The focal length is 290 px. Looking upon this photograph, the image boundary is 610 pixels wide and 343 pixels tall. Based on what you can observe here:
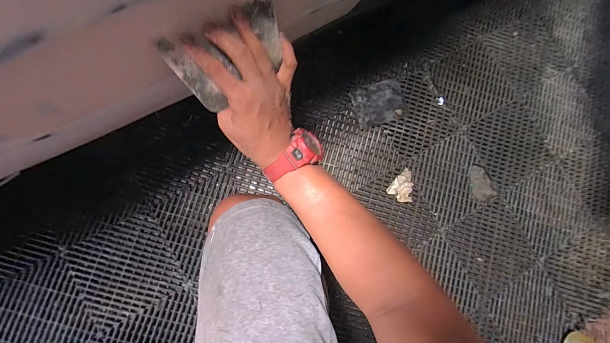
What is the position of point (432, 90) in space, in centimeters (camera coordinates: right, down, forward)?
(35.2, -22.4, 81.2)

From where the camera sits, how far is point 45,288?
65.5 cm

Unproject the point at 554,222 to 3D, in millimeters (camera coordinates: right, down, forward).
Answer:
(678, 138, 798)

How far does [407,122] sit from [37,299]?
97.0 centimetres

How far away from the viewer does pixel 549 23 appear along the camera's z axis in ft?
2.874

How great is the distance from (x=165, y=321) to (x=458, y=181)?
807 millimetres

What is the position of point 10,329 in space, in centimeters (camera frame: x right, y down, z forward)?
(-64.5, 34.7, 64.3)

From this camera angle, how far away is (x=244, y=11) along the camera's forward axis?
0.342 m

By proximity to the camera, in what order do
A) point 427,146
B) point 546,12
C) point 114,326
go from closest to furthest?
1. point 114,326
2. point 427,146
3. point 546,12

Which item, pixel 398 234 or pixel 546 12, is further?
pixel 546 12

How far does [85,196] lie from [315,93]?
2.018ft

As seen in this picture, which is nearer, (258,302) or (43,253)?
(258,302)

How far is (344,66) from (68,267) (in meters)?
0.815

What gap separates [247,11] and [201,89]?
105 mm

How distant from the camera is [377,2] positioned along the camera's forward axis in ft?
2.479

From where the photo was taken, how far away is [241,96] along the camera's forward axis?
1.077 feet

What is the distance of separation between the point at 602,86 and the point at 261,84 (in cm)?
109.0

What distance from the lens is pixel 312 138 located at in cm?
40.4

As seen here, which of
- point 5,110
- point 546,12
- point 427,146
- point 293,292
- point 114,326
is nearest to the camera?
point 5,110

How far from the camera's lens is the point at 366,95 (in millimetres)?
785

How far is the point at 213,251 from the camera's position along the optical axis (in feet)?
1.349

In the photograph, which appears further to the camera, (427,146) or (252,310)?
(427,146)

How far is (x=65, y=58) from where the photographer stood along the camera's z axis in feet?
0.908
